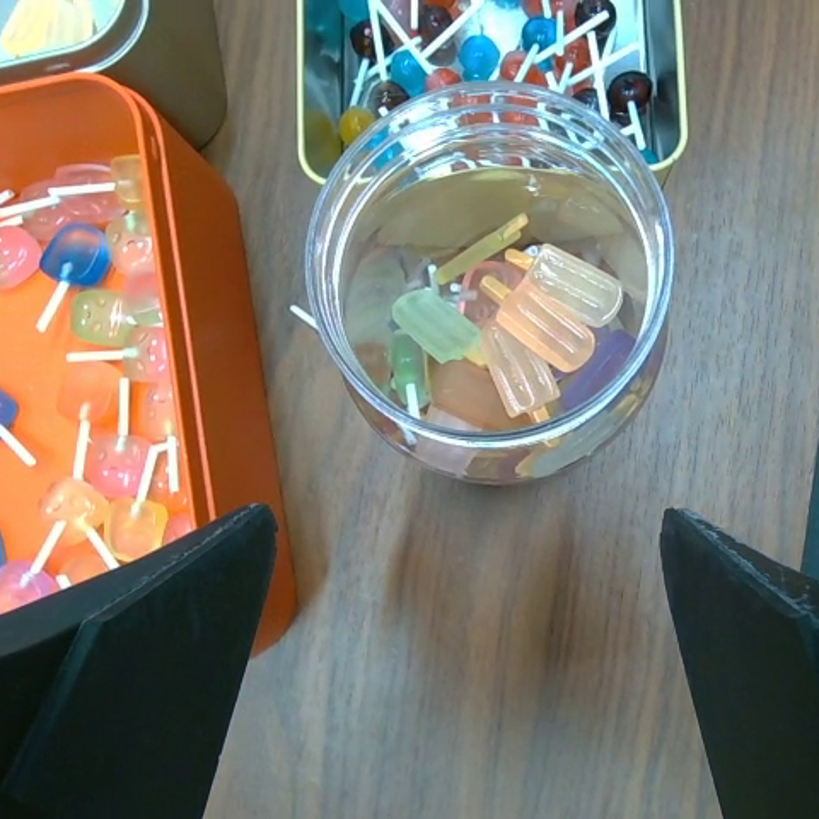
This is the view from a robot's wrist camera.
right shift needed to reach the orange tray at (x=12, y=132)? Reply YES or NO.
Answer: NO
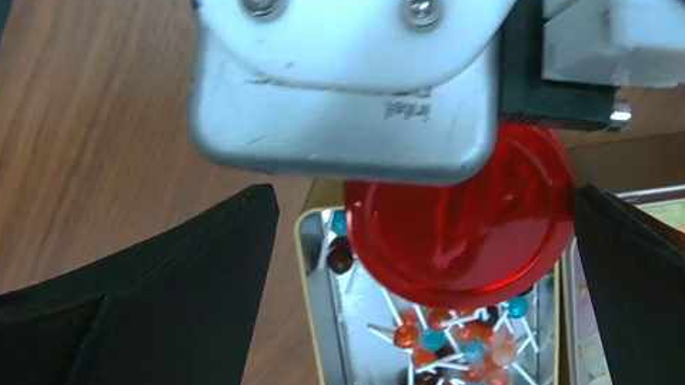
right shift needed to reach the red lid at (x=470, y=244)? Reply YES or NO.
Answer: YES
